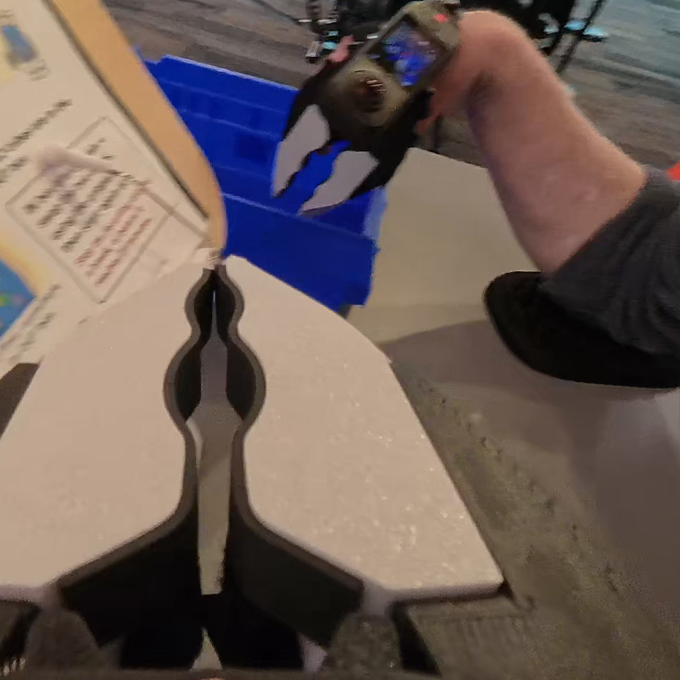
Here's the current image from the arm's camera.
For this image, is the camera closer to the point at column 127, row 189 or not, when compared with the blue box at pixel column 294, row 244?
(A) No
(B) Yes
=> B
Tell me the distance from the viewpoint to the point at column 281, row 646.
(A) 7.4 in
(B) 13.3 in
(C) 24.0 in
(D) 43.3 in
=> B
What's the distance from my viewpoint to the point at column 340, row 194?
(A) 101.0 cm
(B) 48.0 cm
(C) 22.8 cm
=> B
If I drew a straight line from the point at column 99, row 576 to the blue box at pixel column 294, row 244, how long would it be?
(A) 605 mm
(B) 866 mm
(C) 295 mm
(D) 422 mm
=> D
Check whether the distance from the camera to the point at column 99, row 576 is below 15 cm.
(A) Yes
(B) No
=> A
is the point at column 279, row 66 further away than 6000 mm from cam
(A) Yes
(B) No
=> B
